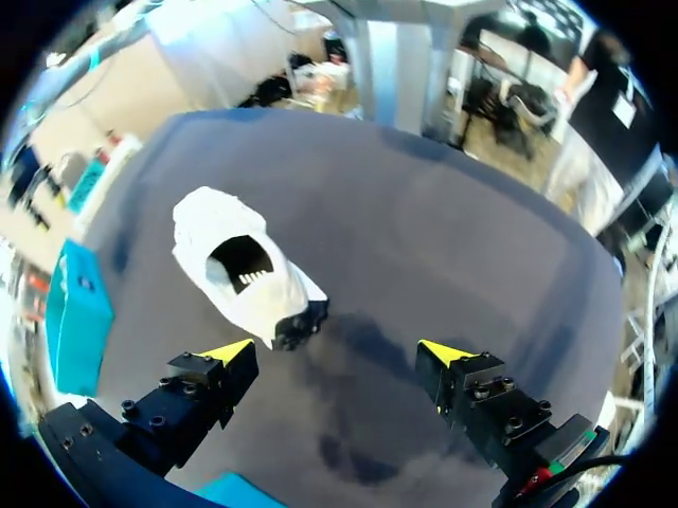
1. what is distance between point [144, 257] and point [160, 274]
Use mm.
90 millimetres
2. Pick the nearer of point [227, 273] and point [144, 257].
point [227, 273]
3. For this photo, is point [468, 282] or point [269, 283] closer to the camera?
point [269, 283]
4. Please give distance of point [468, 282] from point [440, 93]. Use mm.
654 millimetres
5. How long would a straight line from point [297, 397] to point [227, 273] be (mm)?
167 millimetres
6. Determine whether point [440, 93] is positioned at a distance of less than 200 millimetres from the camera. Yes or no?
no
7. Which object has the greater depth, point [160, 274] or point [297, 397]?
point [160, 274]
